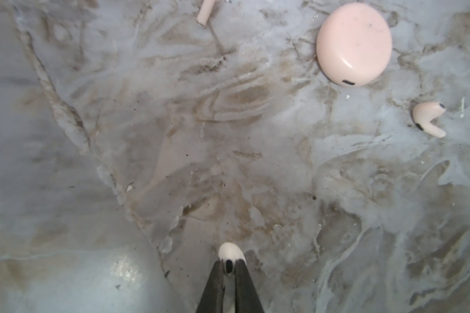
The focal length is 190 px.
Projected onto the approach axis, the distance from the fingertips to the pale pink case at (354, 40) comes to 0.073 m.
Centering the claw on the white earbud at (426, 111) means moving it 0.144 m right and 0.059 m up.
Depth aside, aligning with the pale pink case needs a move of 0.080 m right and 0.100 m up.
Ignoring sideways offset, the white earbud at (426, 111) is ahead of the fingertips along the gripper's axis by 0.073 m.
